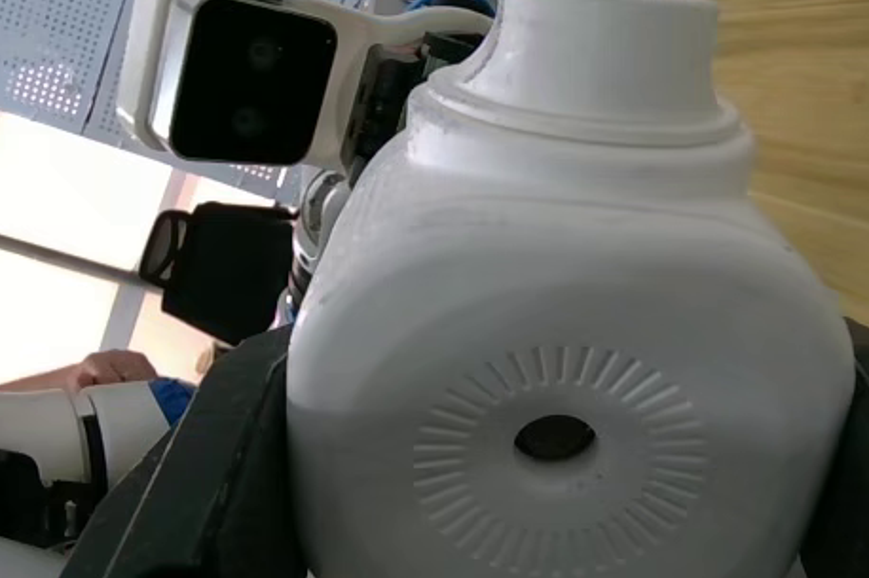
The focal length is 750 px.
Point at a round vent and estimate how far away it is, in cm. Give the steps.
Position in the image: (554, 440)
Edges: (414, 462), (708, 462)
Apparent size = 708 - 414 = 294 px
Actual size ≈ 3.0 cm
Distance = focal length · actual size / apparent size = 750 · 3.0 / 294 = 7.7 cm
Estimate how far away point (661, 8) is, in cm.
6.6
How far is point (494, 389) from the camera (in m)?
0.072
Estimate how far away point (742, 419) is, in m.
0.072
